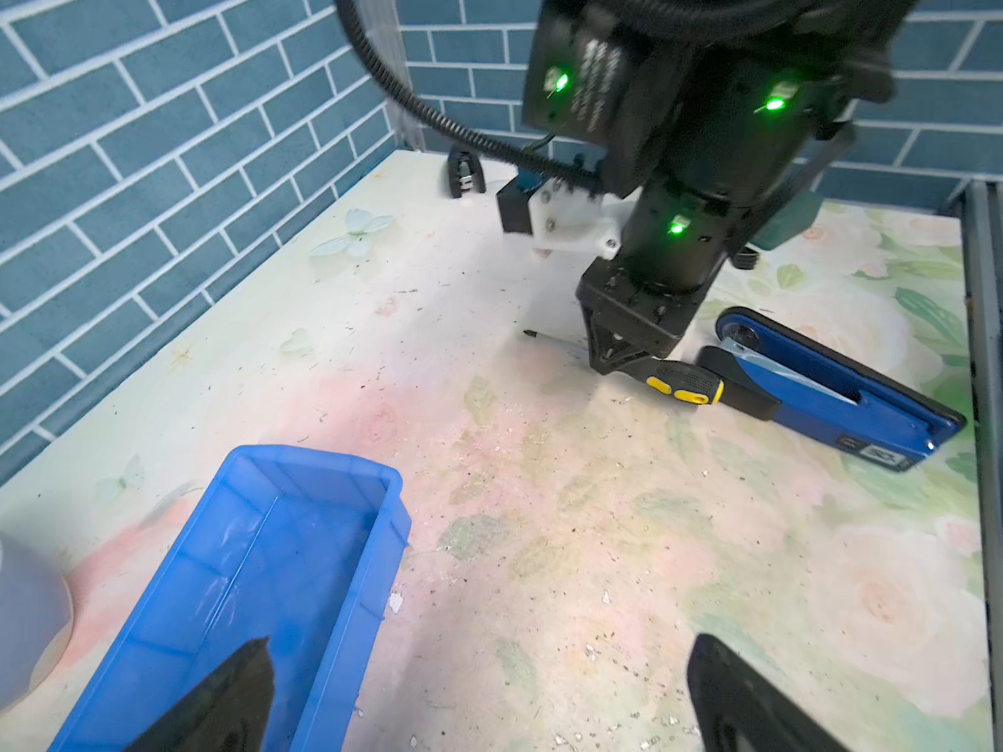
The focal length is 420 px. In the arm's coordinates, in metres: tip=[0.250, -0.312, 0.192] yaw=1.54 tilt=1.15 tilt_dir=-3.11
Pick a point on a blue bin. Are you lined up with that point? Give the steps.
Blue bin: pixel (281, 565)
Going straight down, the gripper lands at: (520, 715)
Error right in the picture ≈ -0.168 m
Error up in the picture ≈ 0.087 m
Picture right, in the arm's axes = (cos(yaw), sin(yaw)) = (cos(1.54), sin(1.54)) = (0.031, 1.000)
Picture up, in the arm's axes = (-sin(yaw), cos(yaw)) = (-1.000, 0.031)
Move = error right * picture right + error up * picture up = -0.168 * (0.031, 1.000) + 0.087 * (-1.000, 0.031) = (-0.092, -0.165) m
New position = tip + move = (0.250, -0.312) + (-0.092, -0.165) = (0.158, -0.477) m
Distance to move = sqrt((-0.092)^2 + (-0.165)^2) = 0.189 m
Lined up (within 0.02 m)? 0.189 >= 0.02, so no
